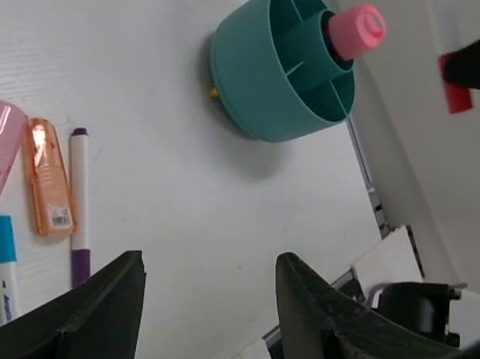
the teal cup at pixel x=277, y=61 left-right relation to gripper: right
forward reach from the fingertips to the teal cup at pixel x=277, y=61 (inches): 11
